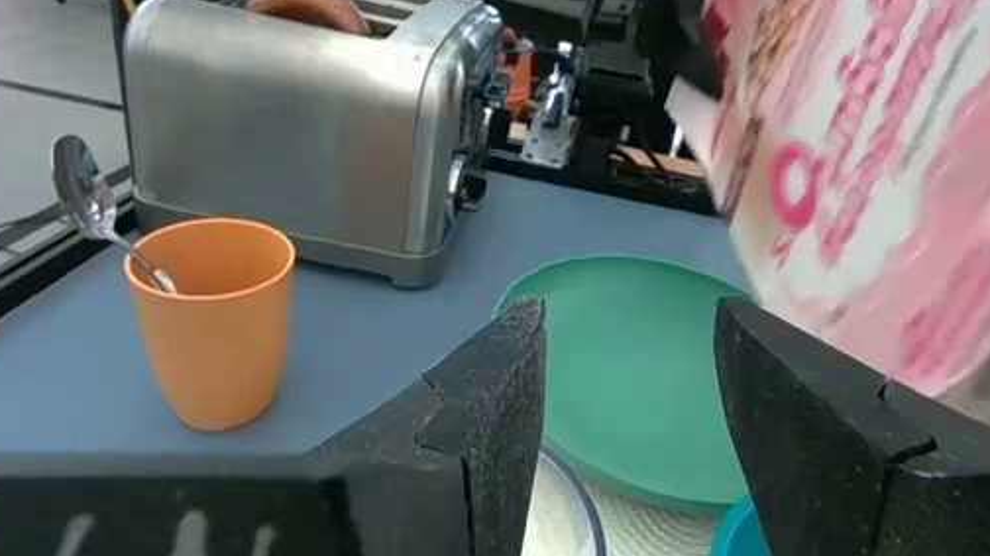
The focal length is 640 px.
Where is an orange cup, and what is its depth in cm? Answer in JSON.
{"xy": [213, 327], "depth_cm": 31.7}
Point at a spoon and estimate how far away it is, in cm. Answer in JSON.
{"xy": [87, 199], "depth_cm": 29.9}
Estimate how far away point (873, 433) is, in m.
0.064
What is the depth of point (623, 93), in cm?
71.0
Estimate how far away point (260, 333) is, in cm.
33.9
